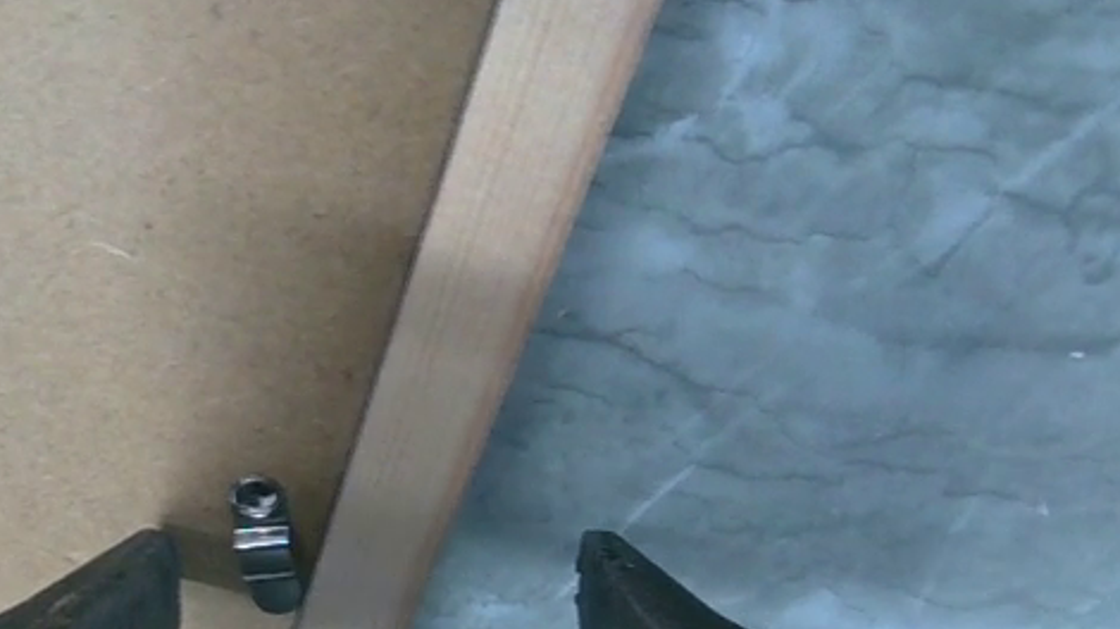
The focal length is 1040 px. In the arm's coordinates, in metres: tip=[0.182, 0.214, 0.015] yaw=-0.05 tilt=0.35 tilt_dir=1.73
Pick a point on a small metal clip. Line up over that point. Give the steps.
Small metal clip: at (265, 532)
Going straight down, the gripper lands at: (374, 549)
Error right in the picture ≈ -0.016 m
Error up in the picture ≈ 0.001 m
Picture right, in the arm's axes = (cos(yaw), sin(yaw)) = (cos(-0.05), sin(-0.05)) = (0.999, -0.050)
Picture up, in the arm's axes = (-sin(yaw), cos(yaw)) = (0.050, 0.999)
Move = error right × picture right + error up × picture up = -0.016 × (0.999, -0.050) + 0.001 × (0.050, 0.999) = (-0.016, 0.002) m
New position = tip + move = (0.182, 0.214) + (-0.016, 0.002) = (0.166, 0.216) m
Length of the move = √((-0.016)² + 0.002²) = 0.016 m
Lined up before moving (within 0.02 m)? 0.016 < 0.02, so yes
